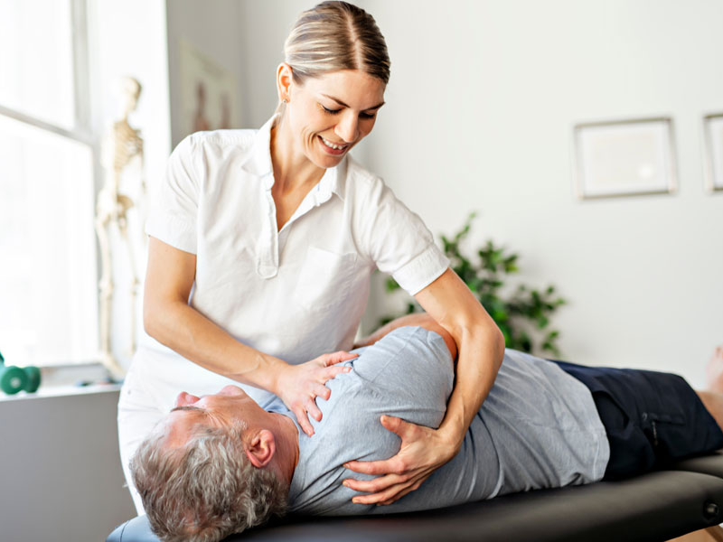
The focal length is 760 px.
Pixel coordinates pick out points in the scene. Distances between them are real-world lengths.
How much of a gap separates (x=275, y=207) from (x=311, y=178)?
0.10 meters

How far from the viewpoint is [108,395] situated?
8.39 feet

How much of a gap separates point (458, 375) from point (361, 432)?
0.90 feet

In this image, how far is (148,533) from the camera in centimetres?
116

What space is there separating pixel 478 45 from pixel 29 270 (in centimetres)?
281

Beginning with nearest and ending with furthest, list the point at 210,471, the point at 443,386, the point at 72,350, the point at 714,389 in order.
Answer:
the point at 210,471 → the point at 443,386 → the point at 714,389 → the point at 72,350

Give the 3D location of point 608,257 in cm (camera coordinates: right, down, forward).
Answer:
(136, -7, 425)

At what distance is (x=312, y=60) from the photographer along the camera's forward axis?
4.37ft

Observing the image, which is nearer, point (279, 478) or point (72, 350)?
point (279, 478)

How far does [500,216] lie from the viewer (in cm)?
435

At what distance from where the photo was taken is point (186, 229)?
1.49 m

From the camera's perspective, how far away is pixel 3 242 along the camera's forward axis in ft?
9.08

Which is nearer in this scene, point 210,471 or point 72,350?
point 210,471

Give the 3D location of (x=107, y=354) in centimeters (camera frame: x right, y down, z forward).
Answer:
(-95, 31, 282)

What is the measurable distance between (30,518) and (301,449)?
1299mm

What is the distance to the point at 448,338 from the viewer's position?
1.48 meters

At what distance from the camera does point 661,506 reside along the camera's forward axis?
1.39 meters

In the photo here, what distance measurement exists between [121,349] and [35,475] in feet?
3.22

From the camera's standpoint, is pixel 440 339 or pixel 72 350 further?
pixel 72 350

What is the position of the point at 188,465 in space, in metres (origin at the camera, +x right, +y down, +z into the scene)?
(-0.26, 0.29, 1.13)

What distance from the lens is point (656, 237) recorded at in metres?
4.21

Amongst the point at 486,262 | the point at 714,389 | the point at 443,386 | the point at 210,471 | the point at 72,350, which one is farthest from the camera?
the point at 486,262

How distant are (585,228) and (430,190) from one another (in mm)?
888
